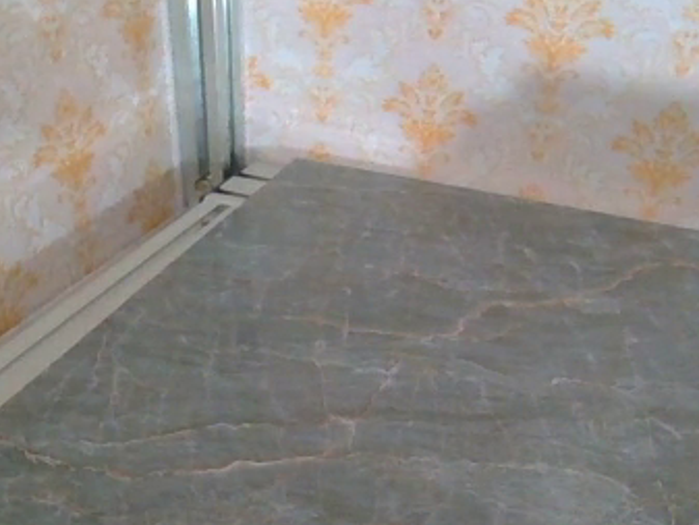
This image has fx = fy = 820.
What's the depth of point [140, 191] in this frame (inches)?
Around 20.8 inches.
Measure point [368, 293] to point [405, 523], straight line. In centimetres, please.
The distance is about 14.6 centimetres.
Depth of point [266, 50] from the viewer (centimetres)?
Estimated at 54.2 centimetres.
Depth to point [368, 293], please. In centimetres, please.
I'd estimate 38.6 centimetres.
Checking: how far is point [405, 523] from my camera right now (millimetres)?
258 millimetres, roughly.
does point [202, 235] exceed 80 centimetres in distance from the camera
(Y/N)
N.
